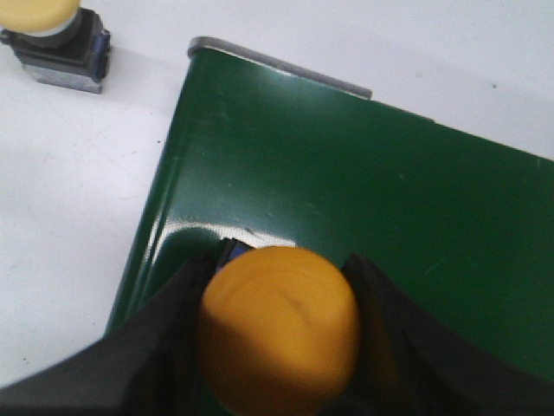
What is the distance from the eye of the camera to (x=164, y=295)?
8.9cm

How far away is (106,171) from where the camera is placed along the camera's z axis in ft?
0.76

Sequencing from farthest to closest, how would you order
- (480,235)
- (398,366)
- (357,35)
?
(357,35) > (480,235) > (398,366)

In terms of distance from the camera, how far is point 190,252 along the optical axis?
0.17 m

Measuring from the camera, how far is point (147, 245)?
165 mm

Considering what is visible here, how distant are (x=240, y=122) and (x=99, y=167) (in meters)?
0.10

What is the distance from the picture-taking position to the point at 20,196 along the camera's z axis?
22.1 centimetres

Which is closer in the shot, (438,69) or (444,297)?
(444,297)

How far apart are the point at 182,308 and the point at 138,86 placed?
18.8 cm

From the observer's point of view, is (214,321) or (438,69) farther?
(438,69)

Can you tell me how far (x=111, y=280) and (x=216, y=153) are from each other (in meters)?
0.10

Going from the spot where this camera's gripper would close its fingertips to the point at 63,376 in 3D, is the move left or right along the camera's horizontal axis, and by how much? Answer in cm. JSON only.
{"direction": "left", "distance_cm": 2.9}

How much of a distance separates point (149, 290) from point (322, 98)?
0.11 metres

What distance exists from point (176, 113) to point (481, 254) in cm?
14.6

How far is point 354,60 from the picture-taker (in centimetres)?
27.4

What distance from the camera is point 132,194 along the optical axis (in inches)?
9.15

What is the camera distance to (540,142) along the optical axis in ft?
0.96

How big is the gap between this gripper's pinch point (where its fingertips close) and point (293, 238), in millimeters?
61

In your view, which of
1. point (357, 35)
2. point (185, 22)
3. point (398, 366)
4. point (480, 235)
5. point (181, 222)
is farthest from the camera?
point (357, 35)

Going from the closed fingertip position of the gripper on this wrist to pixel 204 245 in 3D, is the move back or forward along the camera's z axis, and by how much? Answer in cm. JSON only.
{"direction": "forward", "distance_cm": 5.1}

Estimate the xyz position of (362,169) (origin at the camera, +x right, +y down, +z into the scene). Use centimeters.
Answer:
(3.7, -0.9, 18.5)

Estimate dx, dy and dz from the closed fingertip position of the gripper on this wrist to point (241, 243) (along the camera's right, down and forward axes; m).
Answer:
(-0.013, -0.014, 0.036)

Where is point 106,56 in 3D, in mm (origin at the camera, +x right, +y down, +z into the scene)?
(-91, -71, 230)

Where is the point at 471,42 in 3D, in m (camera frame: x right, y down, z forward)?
(0.132, -0.101, 0.293)

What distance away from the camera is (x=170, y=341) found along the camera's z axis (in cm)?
7.2

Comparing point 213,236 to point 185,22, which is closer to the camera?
point 213,236

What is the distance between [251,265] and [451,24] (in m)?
0.26
